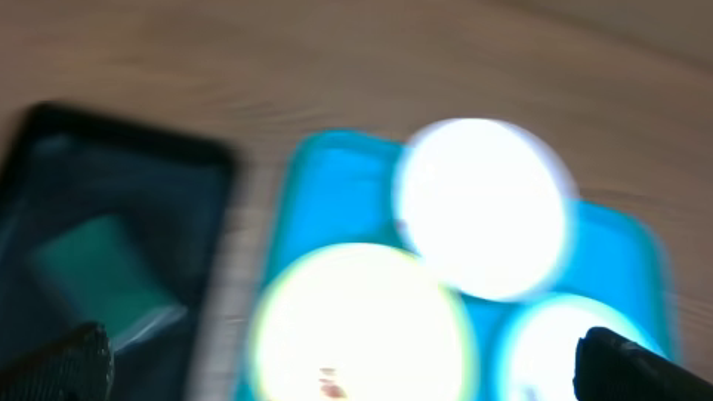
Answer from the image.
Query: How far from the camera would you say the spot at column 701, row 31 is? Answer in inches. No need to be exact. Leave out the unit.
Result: 26
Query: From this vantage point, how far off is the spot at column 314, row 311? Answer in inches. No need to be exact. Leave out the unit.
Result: 17
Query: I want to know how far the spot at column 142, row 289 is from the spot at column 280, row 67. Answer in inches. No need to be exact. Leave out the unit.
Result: 10
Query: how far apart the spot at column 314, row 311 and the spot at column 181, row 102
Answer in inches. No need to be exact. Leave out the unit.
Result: 9
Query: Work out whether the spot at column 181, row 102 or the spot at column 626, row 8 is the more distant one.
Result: spot at column 626, row 8
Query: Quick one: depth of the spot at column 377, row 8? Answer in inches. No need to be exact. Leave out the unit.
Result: 23
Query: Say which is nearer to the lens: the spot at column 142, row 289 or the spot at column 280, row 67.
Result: spot at column 142, row 289
